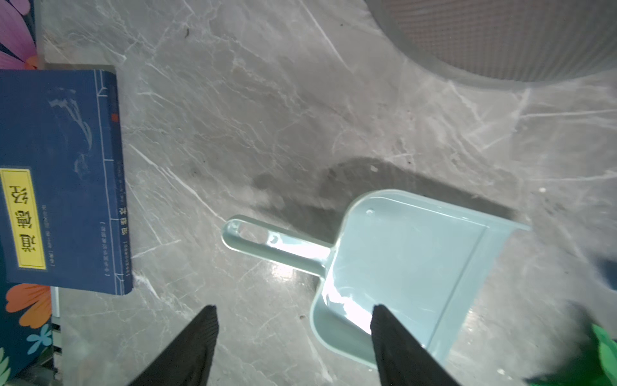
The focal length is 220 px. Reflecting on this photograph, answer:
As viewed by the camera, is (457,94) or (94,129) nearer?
(457,94)

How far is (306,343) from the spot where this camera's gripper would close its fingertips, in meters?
0.12

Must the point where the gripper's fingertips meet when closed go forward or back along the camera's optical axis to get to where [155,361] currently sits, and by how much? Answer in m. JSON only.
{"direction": "back", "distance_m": 0.027}

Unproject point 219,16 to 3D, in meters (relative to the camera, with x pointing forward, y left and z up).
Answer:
(0.162, 0.057, 0.127)

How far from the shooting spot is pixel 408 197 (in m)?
0.15

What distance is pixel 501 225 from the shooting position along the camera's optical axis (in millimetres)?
149

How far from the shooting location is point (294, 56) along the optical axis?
0.515 ft

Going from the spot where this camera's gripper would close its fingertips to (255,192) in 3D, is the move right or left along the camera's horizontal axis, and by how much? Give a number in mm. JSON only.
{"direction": "left", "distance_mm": 33}

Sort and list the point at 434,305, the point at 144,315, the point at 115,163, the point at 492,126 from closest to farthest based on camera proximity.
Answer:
the point at 492,126 < the point at 434,305 < the point at 115,163 < the point at 144,315

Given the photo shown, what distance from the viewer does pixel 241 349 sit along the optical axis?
20.0 cm

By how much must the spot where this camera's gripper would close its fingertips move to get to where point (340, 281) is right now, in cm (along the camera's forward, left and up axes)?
(8.0, -3.7, -1.4)

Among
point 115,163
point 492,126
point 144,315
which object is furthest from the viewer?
point 144,315

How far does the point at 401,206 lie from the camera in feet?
0.52

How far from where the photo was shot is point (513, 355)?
0.522 ft

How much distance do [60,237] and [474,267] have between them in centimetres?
35.9

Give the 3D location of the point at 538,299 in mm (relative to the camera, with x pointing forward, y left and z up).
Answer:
(151, -171, -68)

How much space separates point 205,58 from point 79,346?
12.29 inches

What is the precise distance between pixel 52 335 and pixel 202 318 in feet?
0.98

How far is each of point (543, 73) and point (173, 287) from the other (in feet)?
1.04

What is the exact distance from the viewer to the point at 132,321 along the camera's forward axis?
218mm

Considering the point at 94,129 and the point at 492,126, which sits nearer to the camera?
the point at 492,126

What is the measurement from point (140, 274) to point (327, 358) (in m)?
0.19

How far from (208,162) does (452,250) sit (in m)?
0.20

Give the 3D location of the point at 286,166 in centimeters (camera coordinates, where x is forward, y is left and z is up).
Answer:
(16.9, 0.8, 2.2)

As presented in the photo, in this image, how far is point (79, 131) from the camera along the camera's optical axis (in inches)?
7.32

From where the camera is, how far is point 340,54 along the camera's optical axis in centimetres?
15.2

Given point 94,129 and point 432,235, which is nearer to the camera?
point 432,235
